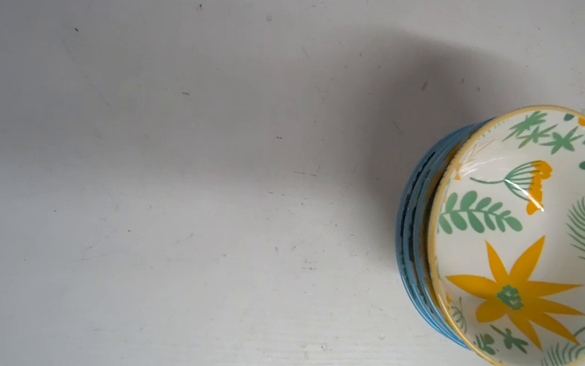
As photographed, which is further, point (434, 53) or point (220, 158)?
point (434, 53)

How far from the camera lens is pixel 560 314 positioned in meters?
0.194

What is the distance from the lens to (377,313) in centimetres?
25.3

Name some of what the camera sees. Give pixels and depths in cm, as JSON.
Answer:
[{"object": "yellow-floral bowl", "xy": [536, 238], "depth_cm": 21.9}]

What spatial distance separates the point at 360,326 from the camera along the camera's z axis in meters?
0.251

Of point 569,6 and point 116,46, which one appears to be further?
point 569,6

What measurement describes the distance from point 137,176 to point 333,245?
13.0 cm

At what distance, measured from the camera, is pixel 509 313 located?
0.203m

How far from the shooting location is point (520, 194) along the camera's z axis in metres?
0.219

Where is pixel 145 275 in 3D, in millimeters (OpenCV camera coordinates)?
(-89, 53, 232)

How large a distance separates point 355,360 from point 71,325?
178 mm

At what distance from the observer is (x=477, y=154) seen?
0.658 feet

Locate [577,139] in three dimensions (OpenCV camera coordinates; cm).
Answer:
(14.6, -2.0, 18.7)

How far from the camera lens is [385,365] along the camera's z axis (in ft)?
0.827

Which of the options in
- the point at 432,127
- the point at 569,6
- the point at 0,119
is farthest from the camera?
the point at 569,6

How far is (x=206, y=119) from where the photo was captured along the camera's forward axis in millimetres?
243

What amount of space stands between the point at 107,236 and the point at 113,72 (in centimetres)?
9.2

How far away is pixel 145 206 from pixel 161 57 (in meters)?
0.086
